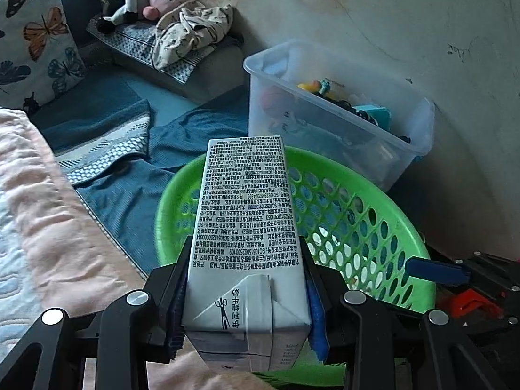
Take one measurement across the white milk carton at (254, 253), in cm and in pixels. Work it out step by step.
Actual size ≈ 4.0 cm
Endpoints: (190, 255), (302, 253)
Size in the image = √((302 − 190)² + (255 − 253)²) = 112 px
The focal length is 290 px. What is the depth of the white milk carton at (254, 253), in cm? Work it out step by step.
Distance = focal length × actual size ÷ size in the image = 290 × 4.0 ÷ 112 = 10.4 cm
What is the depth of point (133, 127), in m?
0.785
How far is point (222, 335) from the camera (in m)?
0.080
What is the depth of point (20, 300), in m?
0.170
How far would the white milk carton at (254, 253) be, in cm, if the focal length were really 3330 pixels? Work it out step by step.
Distance = focal length × actual size ÷ size in the image = 3330 × 4.0 ÷ 112 = 118.9 cm
